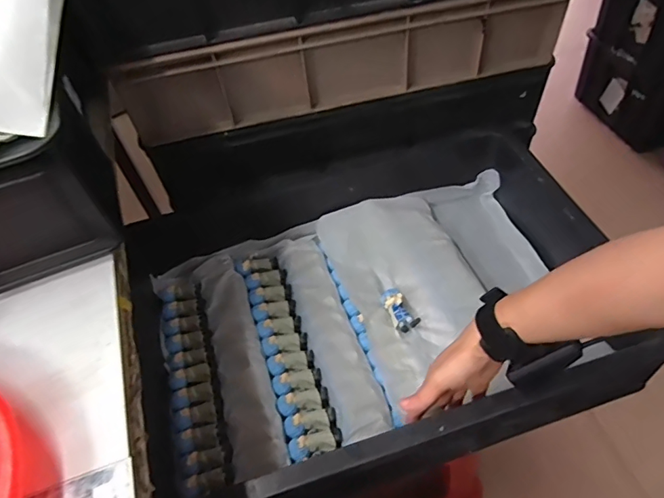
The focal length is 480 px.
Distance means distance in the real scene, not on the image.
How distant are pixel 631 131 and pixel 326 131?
1.265m

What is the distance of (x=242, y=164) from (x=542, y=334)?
45.1 cm

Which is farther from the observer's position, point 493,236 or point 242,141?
point 493,236

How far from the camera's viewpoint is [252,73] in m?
0.600

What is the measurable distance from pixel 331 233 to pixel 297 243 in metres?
0.068

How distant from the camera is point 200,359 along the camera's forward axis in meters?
0.629

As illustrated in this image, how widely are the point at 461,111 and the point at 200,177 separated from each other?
0.388 meters

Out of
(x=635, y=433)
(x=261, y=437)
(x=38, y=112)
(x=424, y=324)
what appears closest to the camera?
(x=38, y=112)

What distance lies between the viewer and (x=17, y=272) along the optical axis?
0.430 m

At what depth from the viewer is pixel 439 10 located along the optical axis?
58.5 cm

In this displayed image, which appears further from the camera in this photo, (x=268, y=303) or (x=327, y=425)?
(x=268, y=303)

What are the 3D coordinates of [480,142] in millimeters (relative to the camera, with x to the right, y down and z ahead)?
(217, -155, 710)

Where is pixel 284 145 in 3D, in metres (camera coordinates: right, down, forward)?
(-0.065, -0.142, 0.679)

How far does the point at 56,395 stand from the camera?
355mm

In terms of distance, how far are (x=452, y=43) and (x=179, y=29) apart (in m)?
0.334

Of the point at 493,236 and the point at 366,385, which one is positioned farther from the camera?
the point at 493,236

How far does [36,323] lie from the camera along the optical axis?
404 mm

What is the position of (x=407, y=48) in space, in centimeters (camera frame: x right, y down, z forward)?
(9.6, -25.4, 62.4)

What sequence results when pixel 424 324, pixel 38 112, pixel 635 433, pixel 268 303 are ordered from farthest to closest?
pixel 635 433 → pixel 268 303 → pixel 424 324 → pixel 38 112

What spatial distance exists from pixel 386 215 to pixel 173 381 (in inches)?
14.37

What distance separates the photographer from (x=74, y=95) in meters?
0.555

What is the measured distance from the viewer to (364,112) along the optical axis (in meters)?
0.690

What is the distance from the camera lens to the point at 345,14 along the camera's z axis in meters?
0.579
